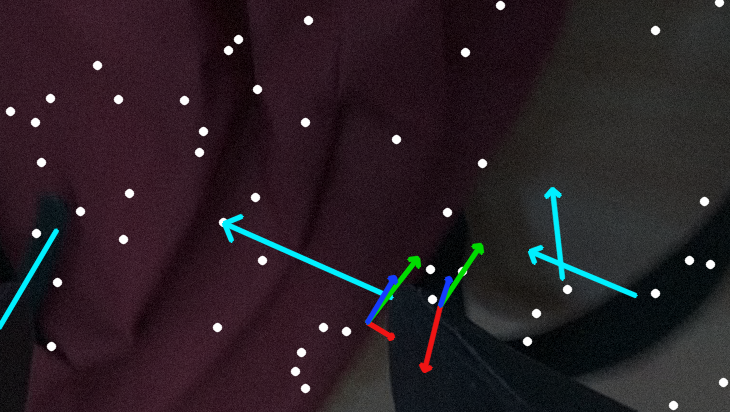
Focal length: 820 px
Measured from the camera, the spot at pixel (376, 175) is 182 millimeters away.
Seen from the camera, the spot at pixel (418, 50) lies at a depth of 164 millimeters.
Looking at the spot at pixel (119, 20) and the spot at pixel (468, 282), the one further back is the spot at pixel (468, 282).
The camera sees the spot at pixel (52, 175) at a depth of 232 millimeters.
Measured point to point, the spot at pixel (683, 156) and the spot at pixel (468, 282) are 62 millimeters apart.
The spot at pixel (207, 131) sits 194 millimeters from the camera.
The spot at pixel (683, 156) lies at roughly 204 millimeters from the camera.
